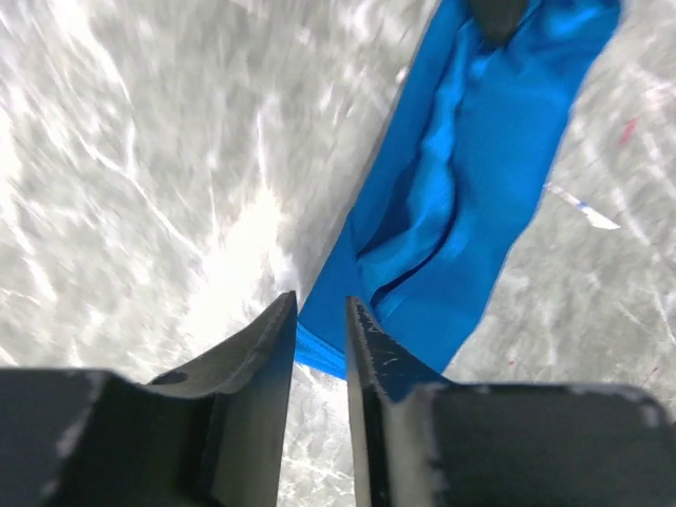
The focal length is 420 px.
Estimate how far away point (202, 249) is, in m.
0.231
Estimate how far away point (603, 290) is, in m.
0.242
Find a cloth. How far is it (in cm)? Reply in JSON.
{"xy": [449, 195], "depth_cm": 20.8}
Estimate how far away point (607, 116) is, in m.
0.227
